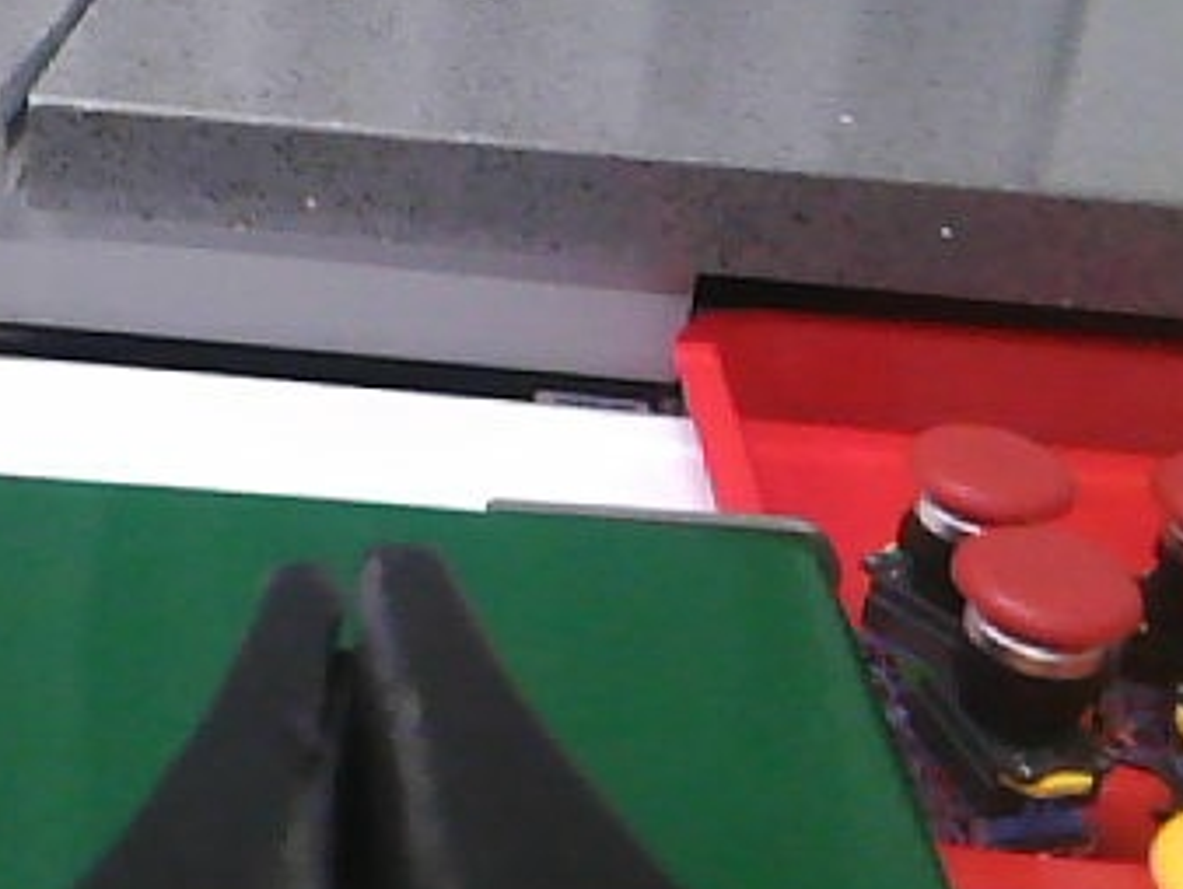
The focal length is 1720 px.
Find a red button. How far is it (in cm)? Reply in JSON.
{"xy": [1041, 586], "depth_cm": 36.1}
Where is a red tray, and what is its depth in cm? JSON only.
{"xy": [810, 404], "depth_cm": 56.1}
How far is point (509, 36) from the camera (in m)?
0.619
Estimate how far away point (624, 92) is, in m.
0.574
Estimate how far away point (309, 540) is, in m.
0.372
